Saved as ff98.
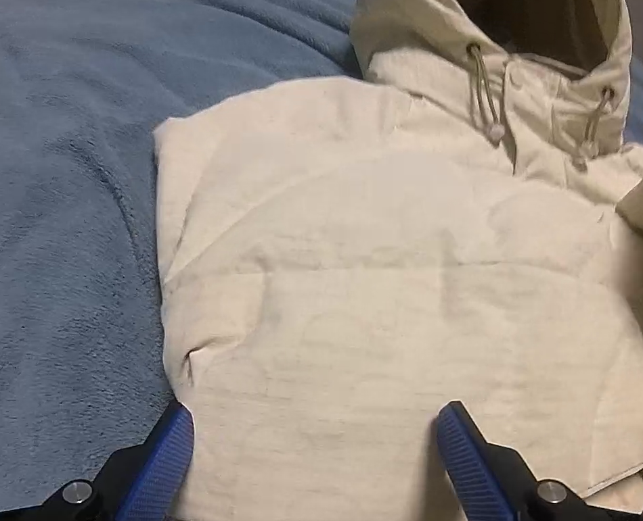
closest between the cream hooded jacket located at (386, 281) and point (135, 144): The cream hooded jacket located at (386, 281).
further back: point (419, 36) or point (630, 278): Point (419, 36).
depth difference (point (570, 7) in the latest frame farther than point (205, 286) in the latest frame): 15.3 centimetres.
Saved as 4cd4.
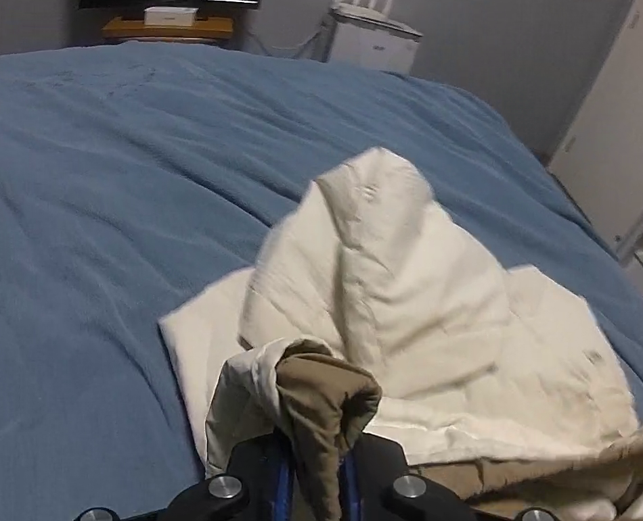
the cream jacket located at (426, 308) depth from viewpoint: 34.0 centimetres.
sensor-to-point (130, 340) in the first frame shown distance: 17.6 centimetres.
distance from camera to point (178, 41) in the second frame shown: 116.8 centimetres.
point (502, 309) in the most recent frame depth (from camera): 40.6 centimetres.
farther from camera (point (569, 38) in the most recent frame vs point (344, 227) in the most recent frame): Point (569, 38) in the most recent frame.
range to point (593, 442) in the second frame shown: 33.3 centimetres.
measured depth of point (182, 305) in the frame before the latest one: 14.1 centimetres.
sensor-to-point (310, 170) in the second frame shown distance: 57.0 centimetres.
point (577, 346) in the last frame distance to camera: 43.5 centimetres.
